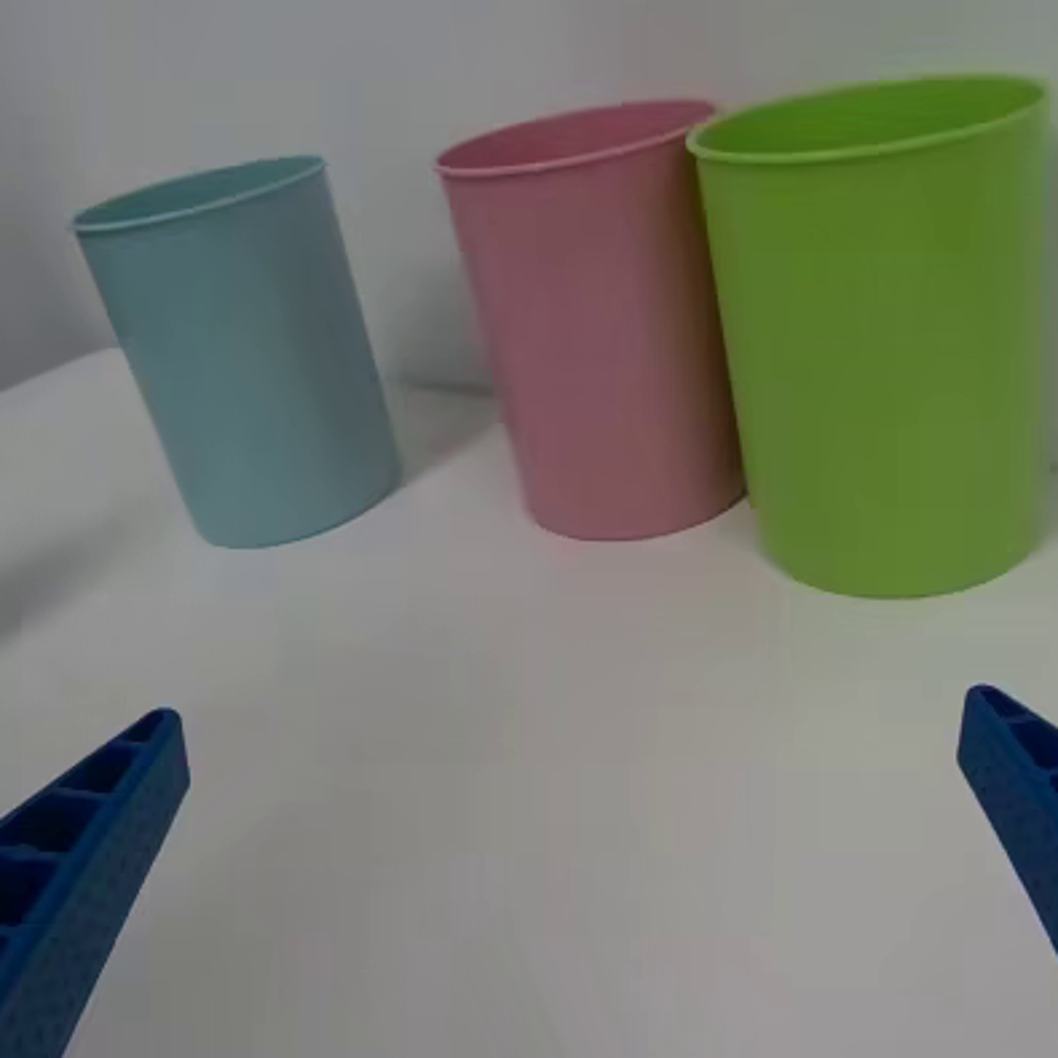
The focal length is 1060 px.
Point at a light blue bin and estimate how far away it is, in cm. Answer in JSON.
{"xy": [245, 354], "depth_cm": 60.9}
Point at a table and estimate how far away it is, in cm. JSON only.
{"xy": [582, 853], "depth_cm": 40.9}
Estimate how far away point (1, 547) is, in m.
0.742
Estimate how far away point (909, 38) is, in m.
0.511
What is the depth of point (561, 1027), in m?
0.347
